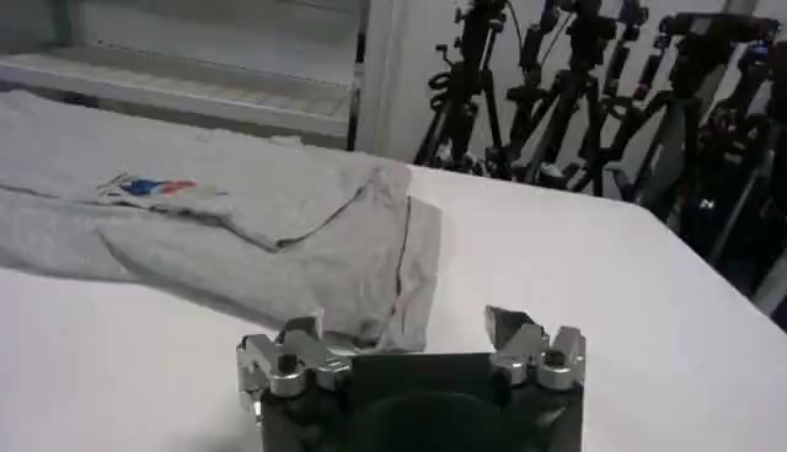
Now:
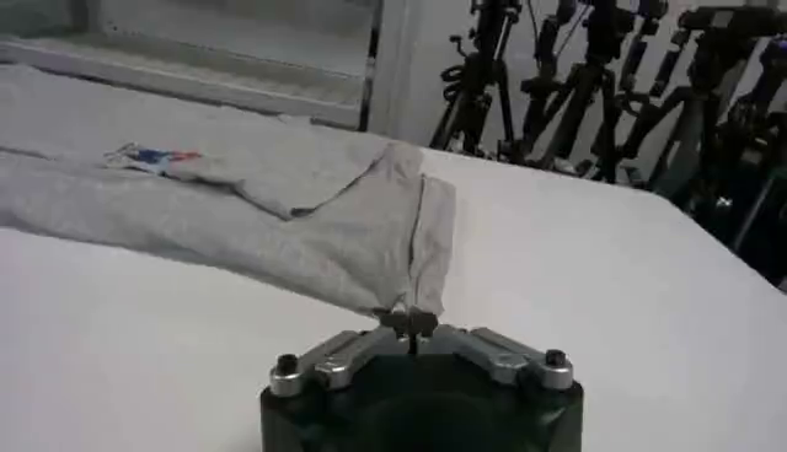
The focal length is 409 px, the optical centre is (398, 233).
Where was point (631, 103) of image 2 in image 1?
[615, 107]
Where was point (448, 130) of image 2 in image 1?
[436, 139]
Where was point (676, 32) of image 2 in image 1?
[658, 37]
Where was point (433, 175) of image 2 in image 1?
[419, 197]
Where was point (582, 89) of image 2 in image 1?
[566, 95]
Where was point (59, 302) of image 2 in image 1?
[56, 351]
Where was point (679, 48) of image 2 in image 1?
[661, 52]
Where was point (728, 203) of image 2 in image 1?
[711, 205]
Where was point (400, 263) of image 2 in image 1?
[386, 296]
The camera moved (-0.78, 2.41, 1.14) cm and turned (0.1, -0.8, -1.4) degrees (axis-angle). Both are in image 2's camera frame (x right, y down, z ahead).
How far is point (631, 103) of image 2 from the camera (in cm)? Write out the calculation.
Same point in image 1: (615, 107)
Lens distortion: small
With the camera's turn undone = (615, 107) rotated by (-0.1, 0.8, 1.4) degrees = (625, 112)
Parallax in y = 112 − 103 = 9 px, too small to triangulate
Depth ≈ 113.1 cm
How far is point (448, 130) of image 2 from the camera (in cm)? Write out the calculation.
Same point in image 1: (436, 139)
Lens distortion: small
With the camera's turn undone = (436, 139) rotated by (-0.1, 0.8, 1.4) degrees = (444, 141)
Parallax in y = 141 − 130 = 11 px
Pixels from centre = 141 − 233 = -92 px
Depth = (focal length × move down − pixels from centre × move ahead) ÷ parallax = (409 × 2.41 − (-92) × 1.14) ÷ 11 = (985.69 − (-104.88)) ÷ 11 = 1090.57 ÷ 11 = 99.1 cm
